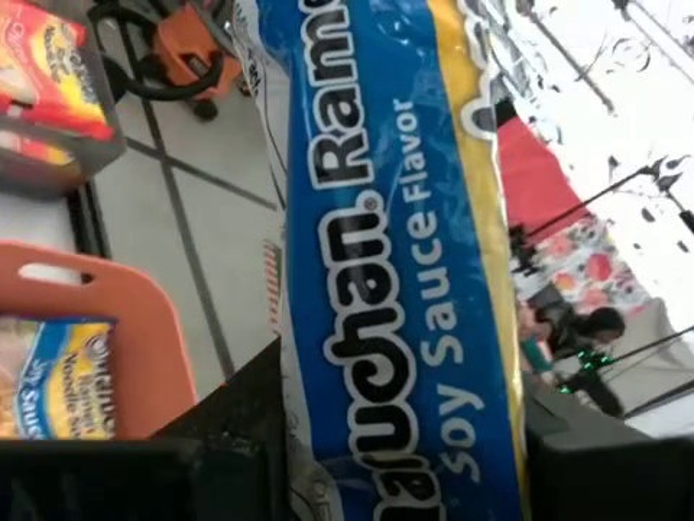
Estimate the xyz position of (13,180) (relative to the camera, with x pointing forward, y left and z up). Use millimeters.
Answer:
(342, 258, 62)

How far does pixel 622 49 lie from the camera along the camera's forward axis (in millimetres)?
3426

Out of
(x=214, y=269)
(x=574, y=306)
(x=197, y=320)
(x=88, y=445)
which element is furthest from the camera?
(x=574, y=306)

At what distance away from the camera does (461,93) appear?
6.8cm

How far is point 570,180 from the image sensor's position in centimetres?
378.0

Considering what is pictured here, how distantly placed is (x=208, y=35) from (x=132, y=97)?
0.503 meters

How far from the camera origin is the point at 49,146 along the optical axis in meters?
0.331

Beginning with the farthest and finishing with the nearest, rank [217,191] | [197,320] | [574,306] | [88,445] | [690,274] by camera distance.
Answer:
[690,274] > [574,306] > [217,191] > [197,320] > [88,445]

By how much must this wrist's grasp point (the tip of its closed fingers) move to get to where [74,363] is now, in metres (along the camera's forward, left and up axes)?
(0.175, 0.176, -0.046)

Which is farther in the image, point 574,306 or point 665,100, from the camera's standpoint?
point 665,100

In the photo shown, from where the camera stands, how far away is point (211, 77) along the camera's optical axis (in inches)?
91.82

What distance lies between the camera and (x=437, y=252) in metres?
0.064

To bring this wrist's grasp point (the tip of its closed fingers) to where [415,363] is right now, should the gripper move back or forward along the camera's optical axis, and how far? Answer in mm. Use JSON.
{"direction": "back", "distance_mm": 48}

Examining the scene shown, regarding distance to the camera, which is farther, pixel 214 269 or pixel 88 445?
pixel 214 269

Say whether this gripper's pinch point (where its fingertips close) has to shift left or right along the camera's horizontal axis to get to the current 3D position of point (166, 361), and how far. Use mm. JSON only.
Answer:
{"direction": "left", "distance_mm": 125}

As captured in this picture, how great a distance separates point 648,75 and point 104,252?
3.939 metres

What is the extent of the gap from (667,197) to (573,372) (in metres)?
1.610

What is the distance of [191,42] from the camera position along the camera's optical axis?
2.319m

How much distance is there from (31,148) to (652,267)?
3.777 metres

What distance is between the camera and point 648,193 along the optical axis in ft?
10.968

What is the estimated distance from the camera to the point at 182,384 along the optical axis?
300 millimetres

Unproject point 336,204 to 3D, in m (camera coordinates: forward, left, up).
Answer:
(0.066, 0.002, 0.008)

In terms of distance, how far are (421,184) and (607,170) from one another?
12.915 feet

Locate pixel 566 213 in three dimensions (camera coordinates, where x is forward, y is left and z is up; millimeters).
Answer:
(3758, -1693, 365)

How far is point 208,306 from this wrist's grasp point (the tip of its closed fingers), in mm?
1804

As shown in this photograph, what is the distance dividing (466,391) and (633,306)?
12.682 feet
